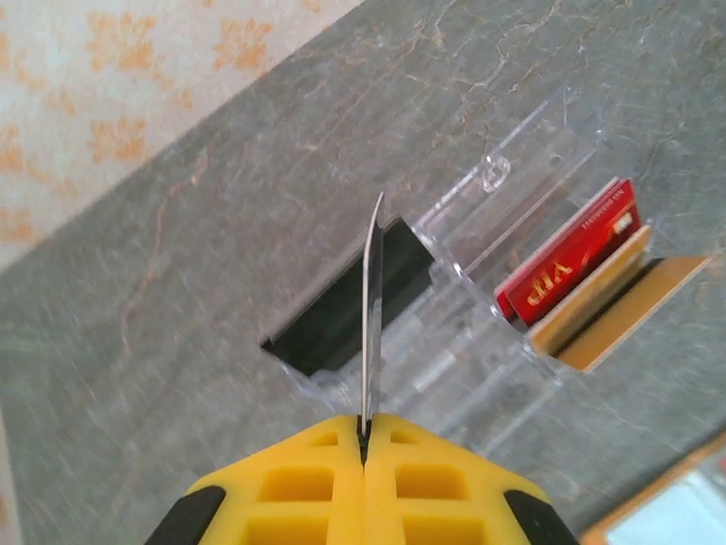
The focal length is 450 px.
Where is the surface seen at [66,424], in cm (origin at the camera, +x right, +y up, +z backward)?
(-25.2, -13.0, -38.2)

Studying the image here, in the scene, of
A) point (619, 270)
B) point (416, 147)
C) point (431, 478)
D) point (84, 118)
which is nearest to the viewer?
point (431, 478)

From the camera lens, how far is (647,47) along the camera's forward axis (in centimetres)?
31.0

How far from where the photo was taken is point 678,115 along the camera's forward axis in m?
0.292

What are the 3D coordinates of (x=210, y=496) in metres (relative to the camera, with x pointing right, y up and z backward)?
(-0.021, -0.031, -0.062)

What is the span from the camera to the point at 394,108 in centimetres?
36.3

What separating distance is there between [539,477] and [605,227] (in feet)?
0.491

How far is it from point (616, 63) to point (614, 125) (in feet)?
0.165

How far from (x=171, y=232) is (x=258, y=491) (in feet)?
1.238

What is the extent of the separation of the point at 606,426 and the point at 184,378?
0.301m

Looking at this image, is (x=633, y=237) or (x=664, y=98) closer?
(x=633, y=237)

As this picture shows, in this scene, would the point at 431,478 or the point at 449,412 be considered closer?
the point at 431,478

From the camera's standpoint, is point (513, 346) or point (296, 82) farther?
point (296, 82)

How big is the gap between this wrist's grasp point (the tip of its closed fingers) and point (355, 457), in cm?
2.1

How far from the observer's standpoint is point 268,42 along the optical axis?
39.5 centimetres

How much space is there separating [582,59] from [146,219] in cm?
38.8

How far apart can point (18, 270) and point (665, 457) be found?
1.863 ft

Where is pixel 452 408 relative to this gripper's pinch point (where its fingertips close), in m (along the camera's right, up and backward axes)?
(0.060, -0.052, -0.194)

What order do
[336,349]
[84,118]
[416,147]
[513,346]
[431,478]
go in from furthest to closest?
[84,118]
[416,147]
[513,346]
[336,349]
[431,478]

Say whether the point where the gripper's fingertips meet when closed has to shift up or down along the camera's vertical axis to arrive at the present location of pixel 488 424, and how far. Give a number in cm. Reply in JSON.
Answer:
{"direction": "down", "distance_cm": 6.0}

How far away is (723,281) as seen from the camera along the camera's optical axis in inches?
10.22

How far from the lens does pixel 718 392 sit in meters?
0.246

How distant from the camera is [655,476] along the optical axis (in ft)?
0.804

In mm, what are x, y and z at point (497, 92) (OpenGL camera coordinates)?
(106, 138, -338)

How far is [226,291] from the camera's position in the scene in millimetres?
366

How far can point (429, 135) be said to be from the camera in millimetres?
346

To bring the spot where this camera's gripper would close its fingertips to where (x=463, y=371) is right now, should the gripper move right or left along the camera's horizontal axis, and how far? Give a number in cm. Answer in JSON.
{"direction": "right", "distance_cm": 6.8}
